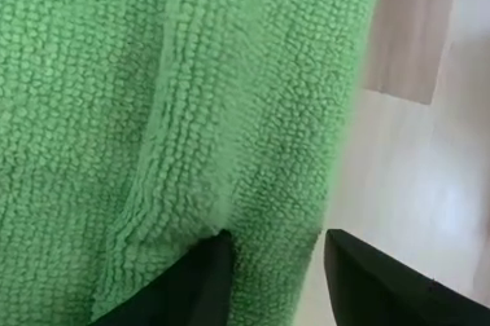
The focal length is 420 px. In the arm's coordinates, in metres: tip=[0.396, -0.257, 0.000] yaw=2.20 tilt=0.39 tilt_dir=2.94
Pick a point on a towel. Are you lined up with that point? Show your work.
Towel: at (268, 230)
Where the gripper would land: (273, 249)
Offset right in the image: about -0.001 m
Offset up in the image: about 0.005 m
Image right, in the arm's axes = (cos(yaw), sin(yaw)) = (cos(2.20), sin(2.20)) = (-0.589, 0.808)
Image up, in the arm's axes = (-sin(yaw), cos(yaw)) = (-0.808, -0.589)
Move = offset right * image right + offset up * image up = -0.001 * (-0.589, 0.808) + 0.005 * (-0.808, -0.589) = (-0.003, -0.004) m
Target = tip + move = (0.396, -0.257) + (-0.003, -0.004) = (0.393, -0.261) m
Length of the move = sqrt((-0.003)^2 + (-0.004)^2) = 0.005 m
Lined up (within 0.02 m)? 0.005 < 0.02, so yes
